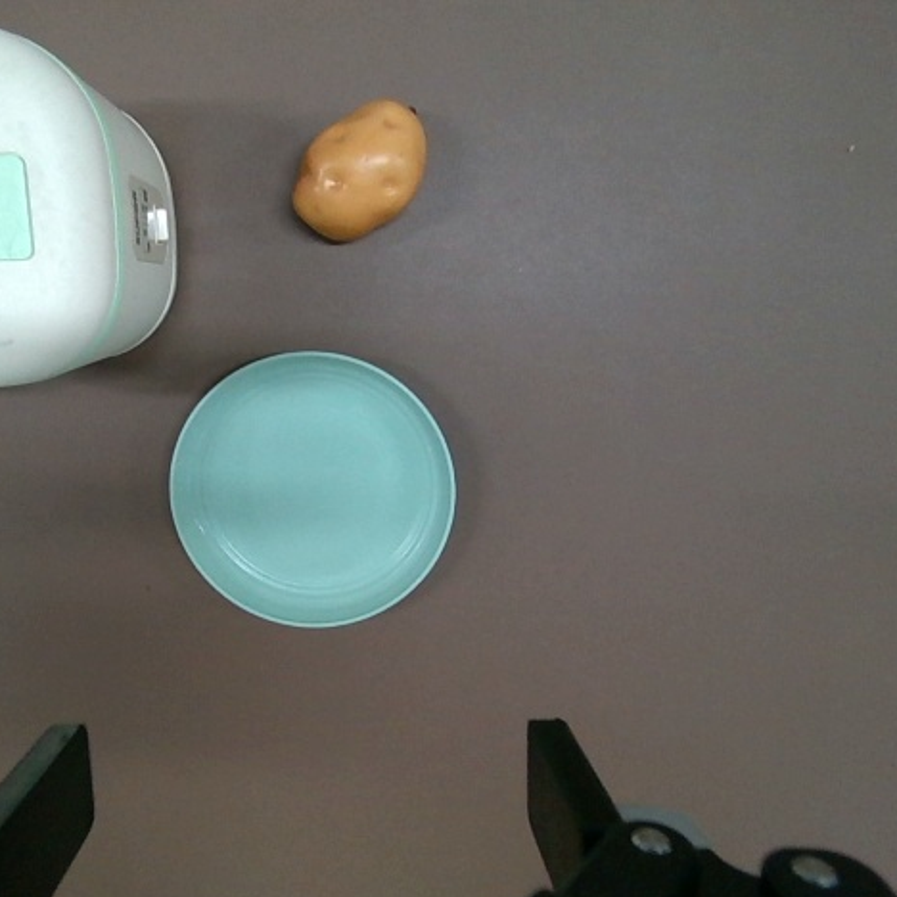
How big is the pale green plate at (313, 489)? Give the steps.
Physical span ≈ 20.0 cm
Endpoints: (169, 489), (457, 489)
Span in the image = 457 - 169 = 288 px
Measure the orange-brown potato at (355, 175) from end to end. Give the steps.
Physical span ≈ 9.0 cm
Endpoints: (295, 213), (424, 133)
Span in the image = √((424 - 295)² + (213 - 133)²) = 152 px
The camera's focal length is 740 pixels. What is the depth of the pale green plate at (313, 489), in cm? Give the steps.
Depth = focal length × physical span / span in the image = 740 × 20.0 / 288 = 51.4 cm
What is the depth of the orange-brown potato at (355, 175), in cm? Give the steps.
Depth = focal length × physical span / span in the image = 740 × 9.0 / 152 = 43.8 cm
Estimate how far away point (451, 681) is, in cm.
56.5
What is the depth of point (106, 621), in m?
0.558
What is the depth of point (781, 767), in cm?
57.8
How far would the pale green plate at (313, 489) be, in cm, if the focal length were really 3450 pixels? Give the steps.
Depth = focal length × physical span / span in the image = 3450 × 20.0 / 288 = 239.6 cm
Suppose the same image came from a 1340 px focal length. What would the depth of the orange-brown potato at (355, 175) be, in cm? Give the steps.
Depth = focal length × physical span / span in the image = 1340 × 9.0 / 152 = 79.3 cm
